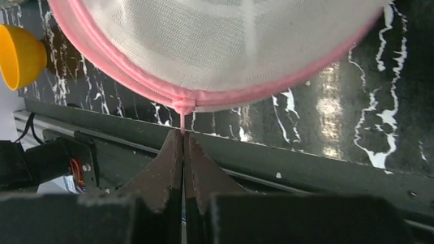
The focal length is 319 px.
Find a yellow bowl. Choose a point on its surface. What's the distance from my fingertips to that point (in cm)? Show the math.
Where the fingertips would meet: at (182, 138), depth ≈ 14.9 cm
Yellow bowl: at (19, 54), depth ≈ 49.8 cm
Forward = object depth - fingertip depth = 49.8 - 14.9 = 34.9 cm
Right of the fingertips ≈ -26.1 cm
Down from the fingertips ≈ -8.7 cm
Total distance = sqrt(forward^2 + right^2 + down^2) = sqrt(34.9^2 + (-26.1)^2 + (-8.7)^2) = 44.4 cm
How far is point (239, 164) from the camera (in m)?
0.303
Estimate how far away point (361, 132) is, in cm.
20.4
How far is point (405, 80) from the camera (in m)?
0.181
